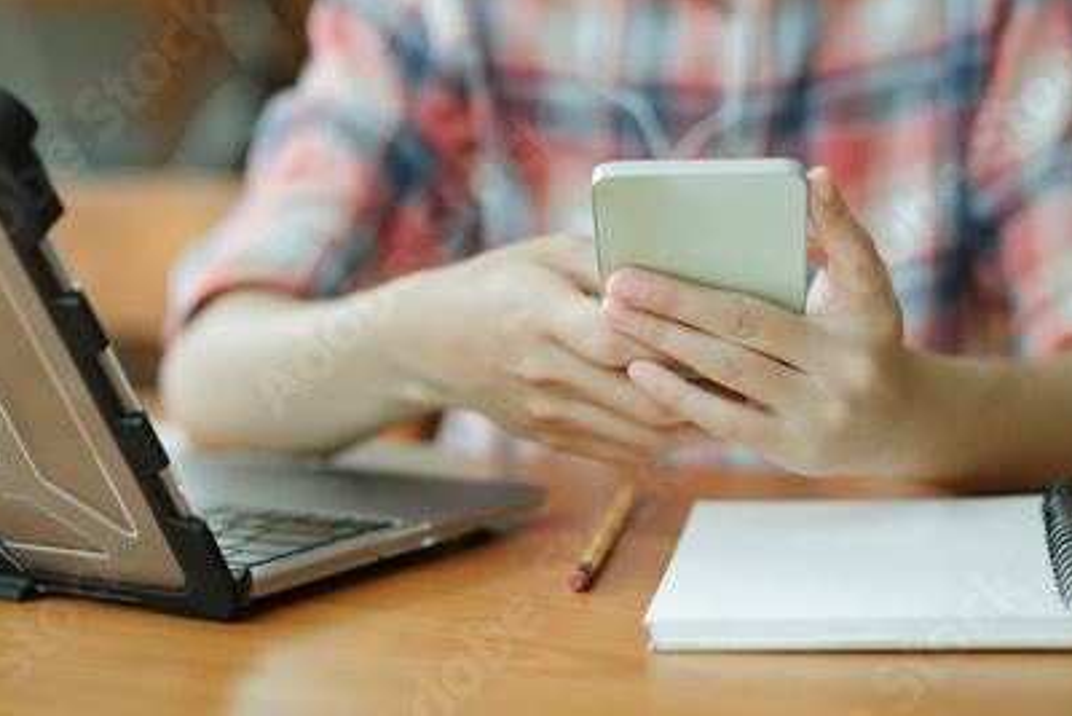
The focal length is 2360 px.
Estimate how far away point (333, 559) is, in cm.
83.0
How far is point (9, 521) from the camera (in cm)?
80.1
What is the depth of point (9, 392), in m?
0.758
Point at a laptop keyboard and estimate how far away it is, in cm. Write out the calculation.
Location: (277, 532)
Endpoints: (215, 534), (389, 524)
Size in the image = sqrt((389 - 215)^2 + (534 - 524)^2) = 174 px
True size ≈ 6.4 cm
Distance from the camera = focal length * true size / size in the image = 2360 * 6.4 / 174 = 86.8 cm
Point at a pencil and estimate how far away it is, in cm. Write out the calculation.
Location: (601, 540)
Endpoints: (574, 591), (633, 484)
Size in the image = sqrt((633 - 574)^2 + (591 - 484)^2) = 122 px
True size ≈ 4.5 cm
Distance from the camera = focal length * true size / size in the image = 2360 * 4.5 / 122 = 87.0 cm
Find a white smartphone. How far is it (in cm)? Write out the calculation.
Location: (708, 223)
Endpoints: (593, 202), (805, 240)
Size in the image = sqrt((805 - 593)^2 + (240 - 202)^2) = 215 px
True size ≈ 7.2 cm
Distance from the camera = focal length * true size / size in the image = 2360 * 7.2 / 215 = 79.0 cm
